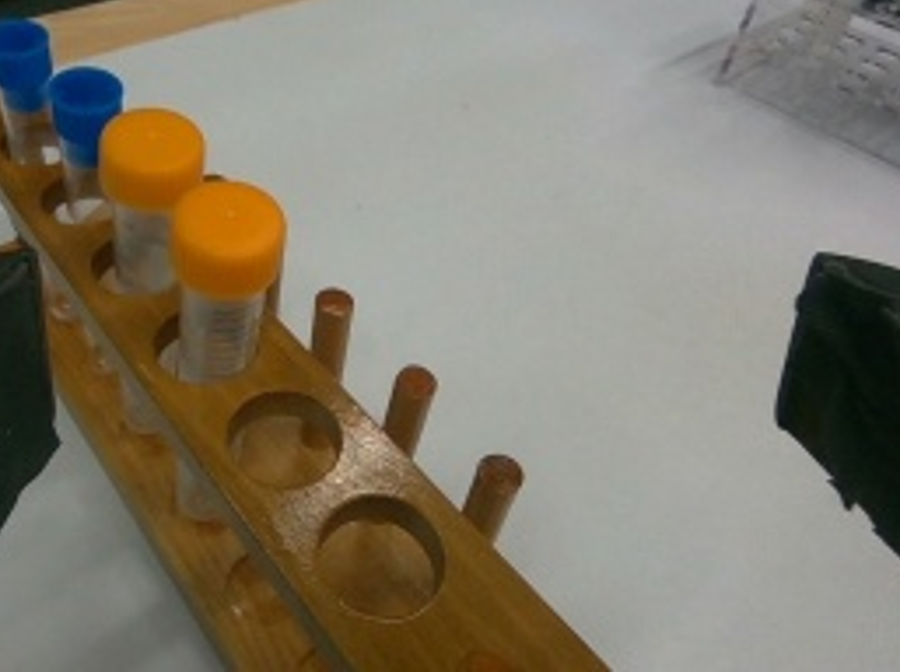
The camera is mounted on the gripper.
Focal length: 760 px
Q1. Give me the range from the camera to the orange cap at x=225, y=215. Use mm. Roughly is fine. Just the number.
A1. 140

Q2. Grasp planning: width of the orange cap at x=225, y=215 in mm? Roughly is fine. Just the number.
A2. 20

